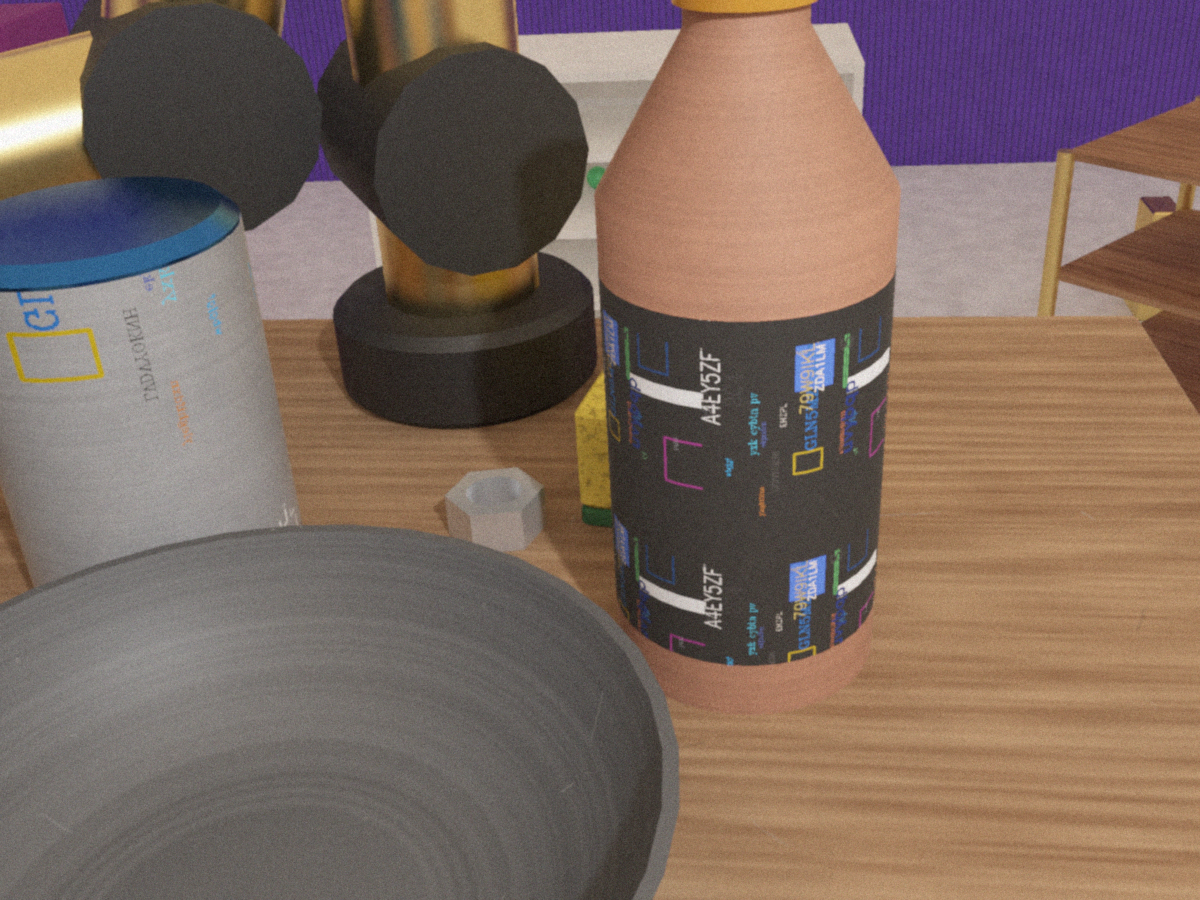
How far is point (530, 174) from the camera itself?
410 millimetres

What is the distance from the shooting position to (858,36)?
11.831ft

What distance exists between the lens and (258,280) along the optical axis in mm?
3224

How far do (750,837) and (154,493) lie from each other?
0.541 ft

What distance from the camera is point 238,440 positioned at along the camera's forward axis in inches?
12.73

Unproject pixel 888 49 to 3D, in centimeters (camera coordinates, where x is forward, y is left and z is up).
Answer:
(361.7, -82.6, 114.6)

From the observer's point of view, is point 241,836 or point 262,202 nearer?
point 241,836

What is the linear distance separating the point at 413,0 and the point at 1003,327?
0.254m

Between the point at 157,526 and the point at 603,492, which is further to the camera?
the point at 603,492

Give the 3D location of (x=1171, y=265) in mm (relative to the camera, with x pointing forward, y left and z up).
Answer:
(1480, -669, 216)

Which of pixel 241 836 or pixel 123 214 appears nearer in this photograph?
pixel 241 836

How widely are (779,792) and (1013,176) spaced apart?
11.981 feet

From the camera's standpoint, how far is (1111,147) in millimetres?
1417

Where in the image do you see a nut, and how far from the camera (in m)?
(499, 520), 0.365 m

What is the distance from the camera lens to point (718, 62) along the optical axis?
0.812ft

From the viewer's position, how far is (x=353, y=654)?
299 mm

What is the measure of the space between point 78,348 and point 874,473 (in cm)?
18.5

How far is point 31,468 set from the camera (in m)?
0.308
